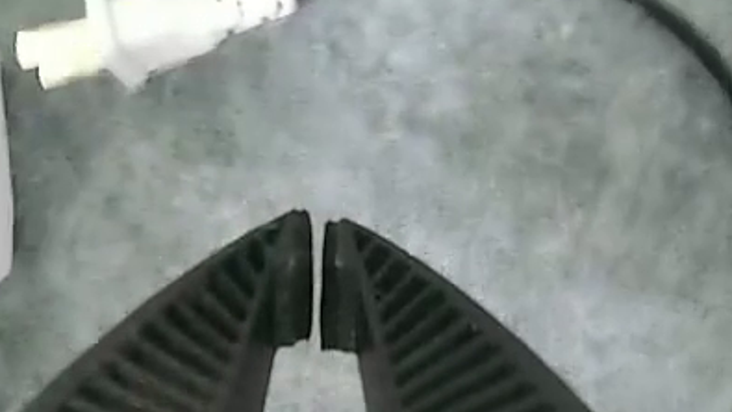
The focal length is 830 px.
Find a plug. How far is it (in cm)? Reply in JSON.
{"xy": [136, 36], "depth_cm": 15.6}
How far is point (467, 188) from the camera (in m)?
0.177
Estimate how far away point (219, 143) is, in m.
0.177
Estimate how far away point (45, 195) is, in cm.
18.0
